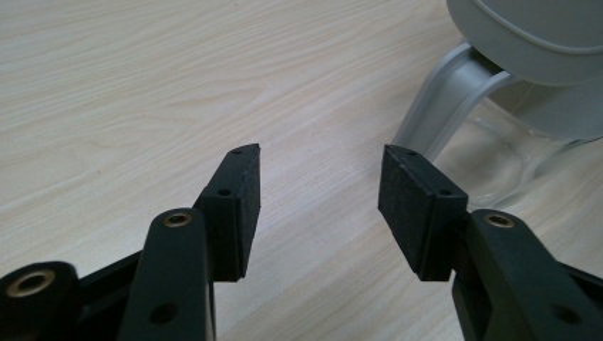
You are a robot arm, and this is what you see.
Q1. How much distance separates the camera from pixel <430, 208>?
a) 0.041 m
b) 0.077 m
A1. b) 0.077 m

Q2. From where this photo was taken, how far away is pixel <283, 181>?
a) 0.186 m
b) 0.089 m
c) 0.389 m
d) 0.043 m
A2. a) 0.186 m

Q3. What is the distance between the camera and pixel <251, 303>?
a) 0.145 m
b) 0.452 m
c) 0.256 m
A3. a) 0.145 m

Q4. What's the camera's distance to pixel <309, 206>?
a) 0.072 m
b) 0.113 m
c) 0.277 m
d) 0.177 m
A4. d) 0.177 m

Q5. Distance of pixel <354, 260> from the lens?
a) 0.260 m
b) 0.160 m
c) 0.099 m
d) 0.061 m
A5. b) 0.160 m

